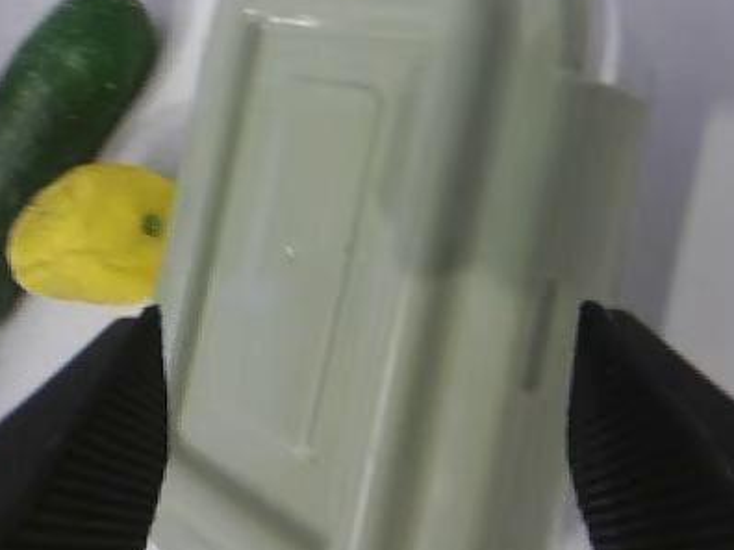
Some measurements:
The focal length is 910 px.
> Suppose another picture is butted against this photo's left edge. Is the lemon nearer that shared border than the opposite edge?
Yes
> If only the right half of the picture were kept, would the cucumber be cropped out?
Yes
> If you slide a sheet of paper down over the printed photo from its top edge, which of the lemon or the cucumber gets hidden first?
The cucumber
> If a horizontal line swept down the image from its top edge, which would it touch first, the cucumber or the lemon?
The cucumber
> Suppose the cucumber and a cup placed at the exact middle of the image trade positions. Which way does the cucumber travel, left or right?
Right
